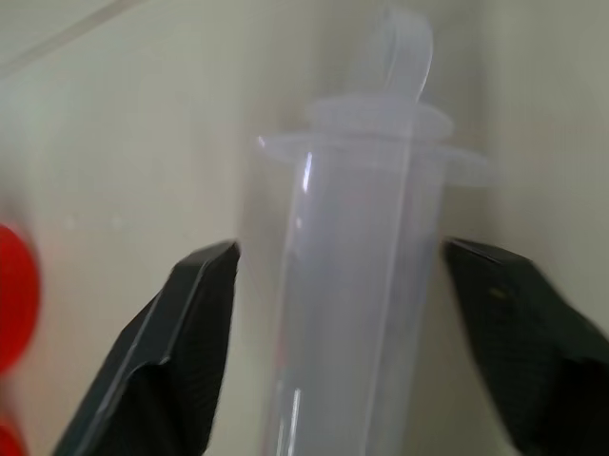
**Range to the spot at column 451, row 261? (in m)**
0.085

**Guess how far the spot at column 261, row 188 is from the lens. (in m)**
0.119

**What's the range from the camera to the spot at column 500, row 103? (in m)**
0.095

